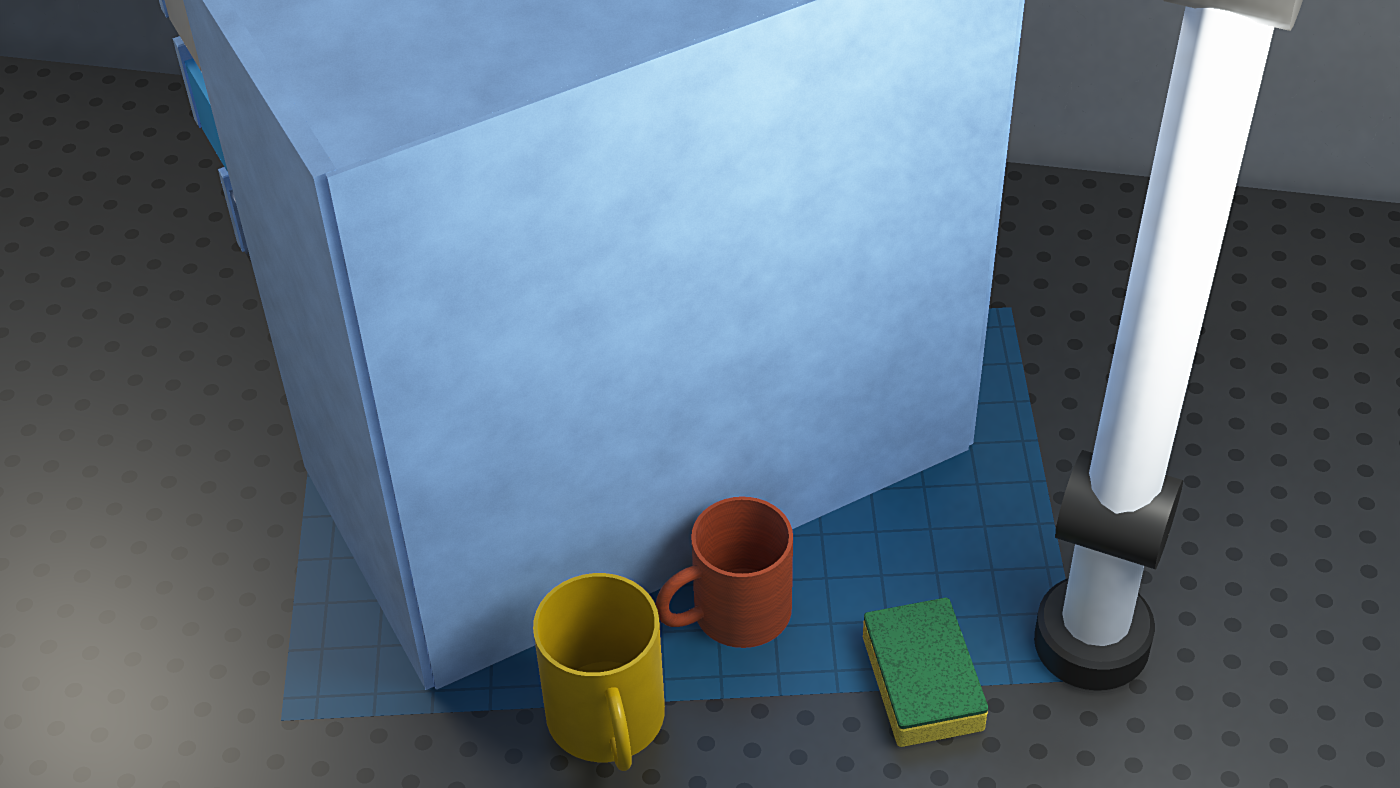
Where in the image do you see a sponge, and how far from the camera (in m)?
(924, 672), 1.496 m

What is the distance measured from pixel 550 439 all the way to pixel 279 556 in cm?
32.9

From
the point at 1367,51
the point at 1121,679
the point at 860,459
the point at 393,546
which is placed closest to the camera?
the point at 393,546

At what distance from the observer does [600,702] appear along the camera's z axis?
1.429 meters

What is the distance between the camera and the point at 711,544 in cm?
155.7

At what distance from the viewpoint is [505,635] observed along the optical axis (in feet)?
5.017

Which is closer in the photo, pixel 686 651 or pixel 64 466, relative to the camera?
pixel 686 651

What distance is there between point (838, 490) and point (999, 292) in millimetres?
281

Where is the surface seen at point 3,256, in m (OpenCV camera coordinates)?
(-0.623, -0.123, 1.851)

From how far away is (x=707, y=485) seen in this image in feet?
5.013

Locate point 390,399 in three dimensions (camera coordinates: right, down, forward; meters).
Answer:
(-0.194, 0.003, 1.297)

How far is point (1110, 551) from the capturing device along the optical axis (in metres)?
1.410

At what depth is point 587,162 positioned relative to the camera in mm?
1243

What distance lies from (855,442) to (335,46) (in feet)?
1.799

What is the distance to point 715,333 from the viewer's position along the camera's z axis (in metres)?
1.413

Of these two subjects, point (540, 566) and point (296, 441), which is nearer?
point (540, 566)

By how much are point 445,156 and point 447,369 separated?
0.171 m

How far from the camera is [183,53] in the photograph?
1580 mm
